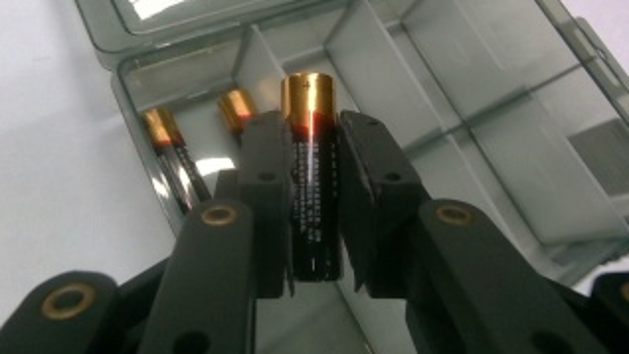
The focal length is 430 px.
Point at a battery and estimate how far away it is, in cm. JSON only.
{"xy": [309, 180], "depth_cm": 9.4}
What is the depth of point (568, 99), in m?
0.204
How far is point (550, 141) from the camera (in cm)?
17.1
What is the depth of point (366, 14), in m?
0.168
